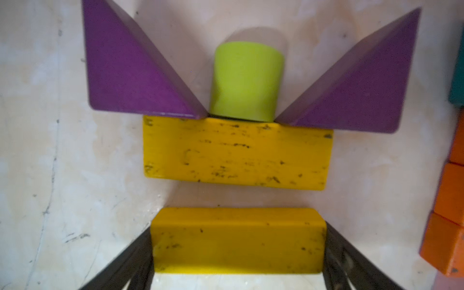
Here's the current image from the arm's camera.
**For this image, determine the depth of the lime cylinder at (246, 80). Give it in cm. No need to be exact. Leave out the unit.**
7

**For this image, determine the depth of the yellow block at (236, 241). Give it in cm. No need to be exact. Leave out the unit.**
8

**Compute the real length of the yellow block at (236, 241). Give it in cm. No need to be exact. Leave out the unit.**
9

**what's the real distance the yellow block at (236, 241) to the lime cylinder at (246, 80)
Give it in cm. No need to be exact. Leave out the unit.**
7

